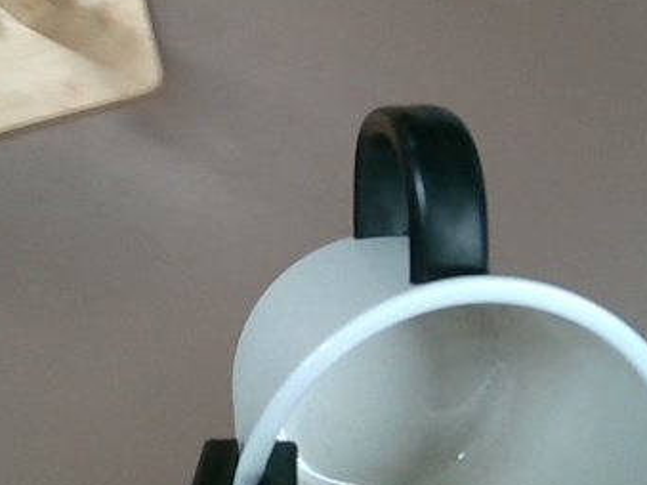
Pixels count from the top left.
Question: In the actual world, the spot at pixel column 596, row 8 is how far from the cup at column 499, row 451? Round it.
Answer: The distance of the spot at pixel column 596, row 8 from the cup at column 499, row 451 is about 41 cm.

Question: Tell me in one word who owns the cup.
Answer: Unknown

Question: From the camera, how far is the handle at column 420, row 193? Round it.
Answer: Relative to the camera, the handle at column 420, row 193 sits at a depth of 15 cm.

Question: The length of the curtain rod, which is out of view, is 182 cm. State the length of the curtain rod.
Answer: The curtain rod is 182 cm long.

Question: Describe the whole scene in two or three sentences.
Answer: A white cup with a black handle fills the lower right of the view, and its open top shows a pale interior. Black gripper tips are at the bottom edge, by the cup's rim. The background is a plain brownish-grey surface, with a light wooden board partly visible in the top left corner.

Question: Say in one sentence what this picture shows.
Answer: A white cup with a black handle is seen up close above a plain brownish surface, with the corner of a wooden board at the upper left.

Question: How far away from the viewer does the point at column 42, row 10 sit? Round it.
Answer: The range from the camera to the point at column 42, row 10 is 51 cm.

